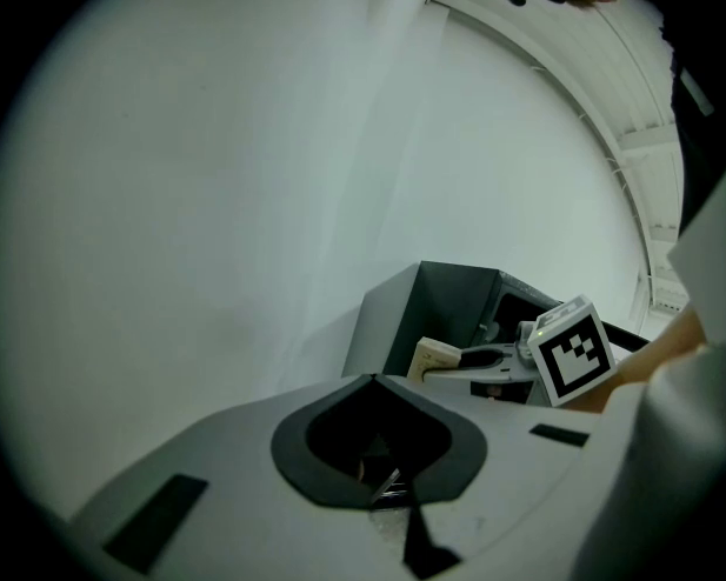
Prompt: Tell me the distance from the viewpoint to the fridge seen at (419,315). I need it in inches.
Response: 21.3

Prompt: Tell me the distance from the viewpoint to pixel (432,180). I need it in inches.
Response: 22.4

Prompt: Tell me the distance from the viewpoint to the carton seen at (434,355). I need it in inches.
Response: 7.9

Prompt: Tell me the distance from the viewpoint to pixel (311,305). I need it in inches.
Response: 21.5

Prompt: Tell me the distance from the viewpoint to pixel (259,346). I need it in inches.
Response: 20.4

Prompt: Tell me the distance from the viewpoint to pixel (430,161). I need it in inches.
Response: 21.7

